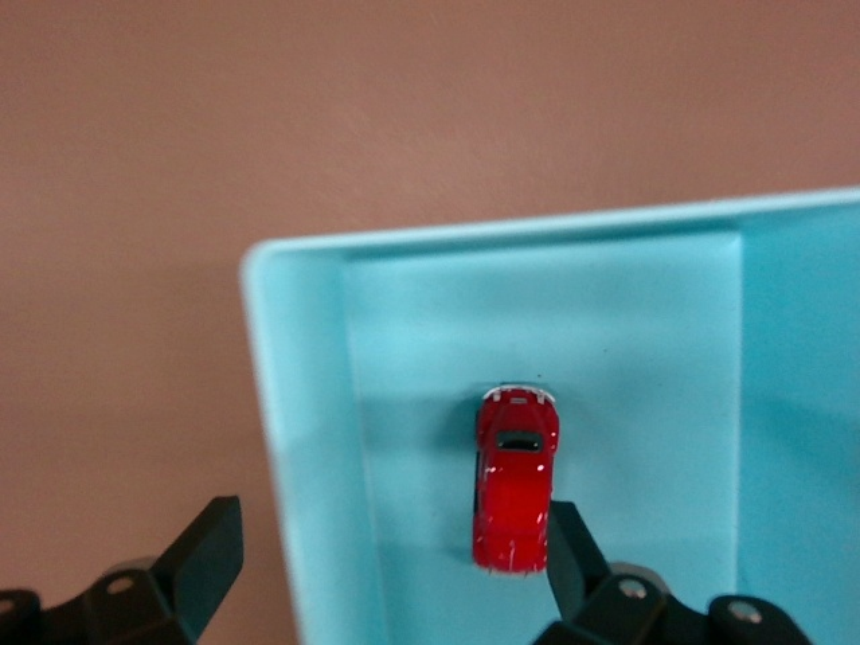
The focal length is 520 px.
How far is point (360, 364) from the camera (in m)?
0.31
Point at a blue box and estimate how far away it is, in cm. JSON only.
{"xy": [688, 332], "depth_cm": 28.6}
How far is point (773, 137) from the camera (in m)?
0.26
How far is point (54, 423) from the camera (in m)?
0.33
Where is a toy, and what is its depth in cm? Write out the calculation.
Location: (518, 417)
Edges: (511, 571), (519, 386)
Size in the image = √((519 - 511)² + (571 - 386)²) = 185 px
Real size ≈ 9.6 cm
Distance from the camera = focal length · real size / size in the image = 520 · 9.6 / 185 = 27.0 cm
